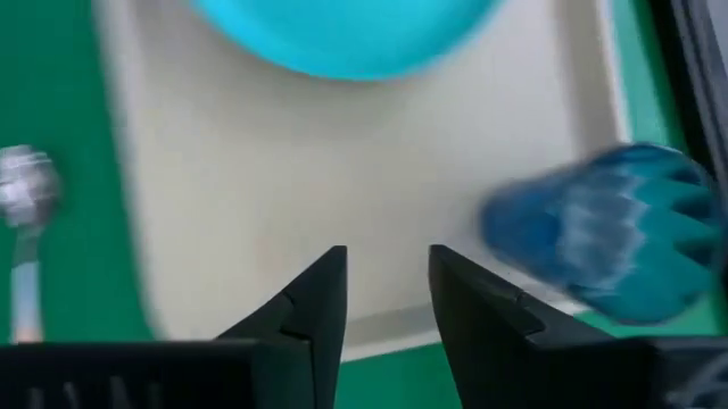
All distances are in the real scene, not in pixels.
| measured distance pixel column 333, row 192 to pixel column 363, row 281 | 6.9cm |
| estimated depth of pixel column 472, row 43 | 28.3cm |
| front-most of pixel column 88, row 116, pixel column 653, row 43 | pixel column 88, row 116 |
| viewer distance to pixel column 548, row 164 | 29.0cm |
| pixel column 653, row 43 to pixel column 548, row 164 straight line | 14.0cm |
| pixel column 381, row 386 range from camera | 27.0cm |
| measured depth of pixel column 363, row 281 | 27.2cm |
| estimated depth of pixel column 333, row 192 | 27.0cm |
